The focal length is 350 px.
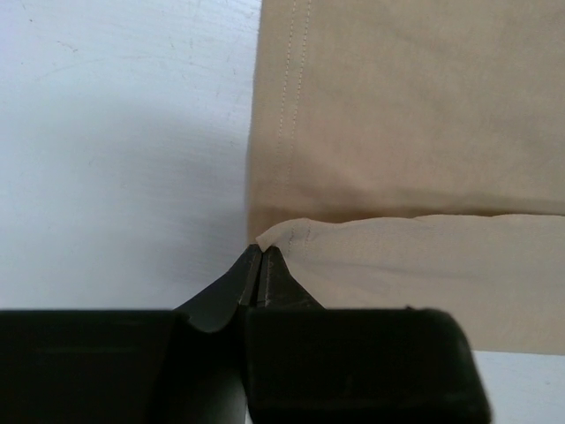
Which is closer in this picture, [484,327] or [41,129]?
[41,129]

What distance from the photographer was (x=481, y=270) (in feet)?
0.66

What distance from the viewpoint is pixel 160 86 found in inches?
6.58

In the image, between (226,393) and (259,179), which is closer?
(226,393)

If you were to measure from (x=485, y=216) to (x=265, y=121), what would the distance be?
0.436ft

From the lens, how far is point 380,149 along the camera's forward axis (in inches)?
7.03

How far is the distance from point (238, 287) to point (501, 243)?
0.564 feet

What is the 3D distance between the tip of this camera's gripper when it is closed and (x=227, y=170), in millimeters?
56

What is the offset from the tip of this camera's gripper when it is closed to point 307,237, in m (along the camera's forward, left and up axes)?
(0.045, -0.023, 0.005)

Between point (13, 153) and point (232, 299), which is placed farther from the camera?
point (13, 153)

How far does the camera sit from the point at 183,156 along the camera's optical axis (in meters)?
0.18

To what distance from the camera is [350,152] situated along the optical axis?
178 millimetres

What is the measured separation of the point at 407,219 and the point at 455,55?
8.4cm

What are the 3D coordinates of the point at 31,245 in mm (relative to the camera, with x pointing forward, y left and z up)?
(196, 140, -17)

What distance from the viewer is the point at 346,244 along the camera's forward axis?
19.6 centimetres

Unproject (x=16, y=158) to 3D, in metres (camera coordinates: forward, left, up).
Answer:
(0.178, 0.135, 0.030)

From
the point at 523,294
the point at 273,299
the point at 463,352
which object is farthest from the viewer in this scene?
the point at 523,294

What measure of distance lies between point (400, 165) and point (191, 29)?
122mm

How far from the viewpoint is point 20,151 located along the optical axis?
0.18 metres

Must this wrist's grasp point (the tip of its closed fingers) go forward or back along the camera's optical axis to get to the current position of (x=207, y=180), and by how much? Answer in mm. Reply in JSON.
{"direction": "forward", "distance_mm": 35}

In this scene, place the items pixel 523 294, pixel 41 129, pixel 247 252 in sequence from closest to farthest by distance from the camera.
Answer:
1. pixel 247 252
2. pixel 41 129
3. pixel 523 294

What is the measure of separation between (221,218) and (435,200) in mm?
118

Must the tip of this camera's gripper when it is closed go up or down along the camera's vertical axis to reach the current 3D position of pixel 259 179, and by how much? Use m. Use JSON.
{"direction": "up", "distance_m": 0.036}

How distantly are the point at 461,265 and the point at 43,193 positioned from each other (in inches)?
9.34

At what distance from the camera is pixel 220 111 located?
0.17 metres

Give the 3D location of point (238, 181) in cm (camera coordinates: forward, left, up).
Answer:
(18.5, 2.0, 1.8)

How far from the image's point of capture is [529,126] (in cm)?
17.5
